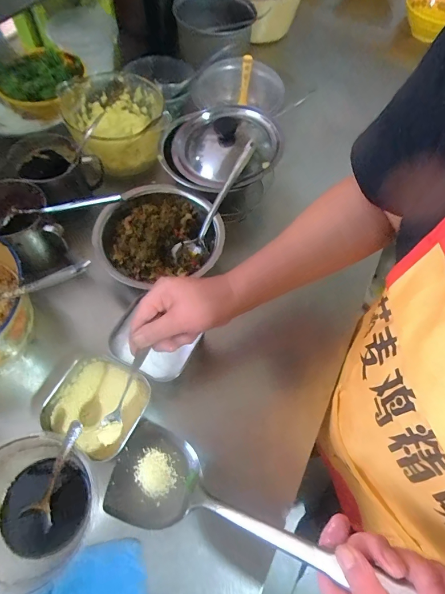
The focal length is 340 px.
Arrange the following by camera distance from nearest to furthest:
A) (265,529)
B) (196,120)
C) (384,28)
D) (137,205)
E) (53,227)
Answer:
1. (265,529)
2. (53,227)
3. (137,205)
4. (196,120)
5. (384,28)

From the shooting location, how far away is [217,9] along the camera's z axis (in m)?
0.774

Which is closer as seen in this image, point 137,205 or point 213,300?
point 213,300

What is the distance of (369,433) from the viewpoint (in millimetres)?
325

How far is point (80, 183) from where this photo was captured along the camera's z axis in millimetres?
529

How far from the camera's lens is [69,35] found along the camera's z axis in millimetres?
699

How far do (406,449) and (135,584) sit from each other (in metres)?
0.323

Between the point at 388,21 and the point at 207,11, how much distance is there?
0.729m

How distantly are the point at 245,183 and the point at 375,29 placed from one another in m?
1.005

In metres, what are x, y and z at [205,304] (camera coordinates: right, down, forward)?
(-0.018, 0.008, 0.359)

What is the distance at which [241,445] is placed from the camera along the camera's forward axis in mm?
793

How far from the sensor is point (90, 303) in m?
0.584

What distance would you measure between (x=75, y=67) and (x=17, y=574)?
0.838 meters

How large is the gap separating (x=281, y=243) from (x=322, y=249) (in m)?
0.048

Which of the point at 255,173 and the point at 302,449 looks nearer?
the point at 255,173

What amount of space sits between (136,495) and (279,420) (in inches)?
20.60

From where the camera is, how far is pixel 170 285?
1.197 ft

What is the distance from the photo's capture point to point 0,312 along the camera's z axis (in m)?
0.446

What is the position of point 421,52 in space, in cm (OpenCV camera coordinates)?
(72.9, -89.4, 123.2)

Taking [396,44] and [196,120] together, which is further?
[396,44]

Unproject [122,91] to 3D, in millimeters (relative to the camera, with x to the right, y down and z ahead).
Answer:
(-184, -379, 622)

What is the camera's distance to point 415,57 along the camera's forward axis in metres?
1.229

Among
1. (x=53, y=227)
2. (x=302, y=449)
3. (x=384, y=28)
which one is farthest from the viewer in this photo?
(x=384, y=28)
